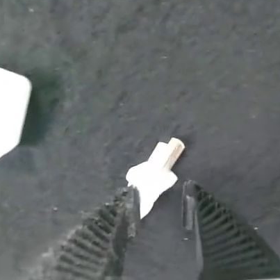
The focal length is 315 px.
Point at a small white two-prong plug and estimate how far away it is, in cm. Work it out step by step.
Pixel: (151, 177)
Opposite edges: (141, 162), (169, 187)
Size in pixels = √((169 − 141)² + (187 − 162)²) = 38 px
Actual size ≈ 1.6 cm
Depth = focal length × actual size ÷ size in pixels = 315 × 1.6 ÷ 38 = 13.3 cm
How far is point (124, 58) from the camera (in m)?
0.121
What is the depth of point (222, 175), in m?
0.138
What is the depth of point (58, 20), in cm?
11.5
